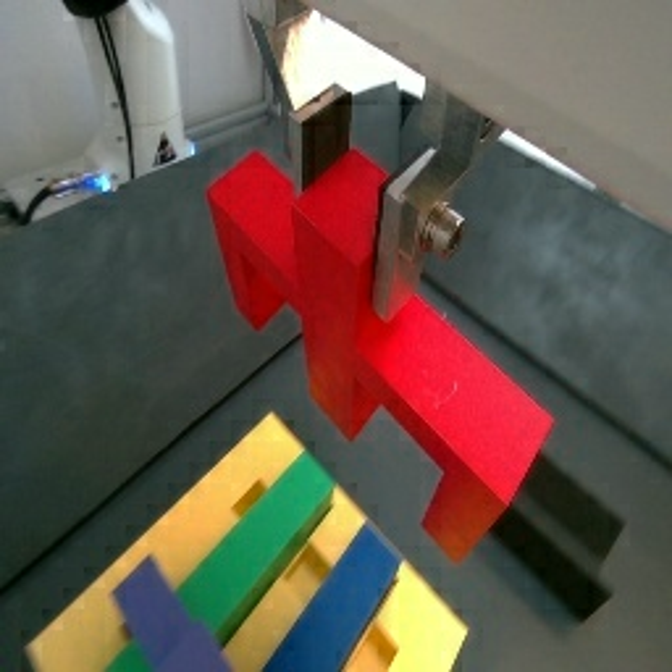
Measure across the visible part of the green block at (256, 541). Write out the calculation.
True size ~ 4.6 cm
Edges: (237, 525), (284, 566)
Size in pixels = sqrt((284 - 237)**2 + (566 - 525)**2) = 62 px
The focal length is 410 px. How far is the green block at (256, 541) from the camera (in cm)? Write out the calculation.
Distance = focal length * true size / size in pixels = 410 * 4.6 / 62 = 30.4 cm
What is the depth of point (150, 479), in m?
0.421
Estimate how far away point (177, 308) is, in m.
0.449
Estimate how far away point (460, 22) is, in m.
0.063
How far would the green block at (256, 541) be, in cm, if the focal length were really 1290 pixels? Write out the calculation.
Distance = focal length * true size / size in pixels = 1290 * 4.6 / 62 = 95.7 cm
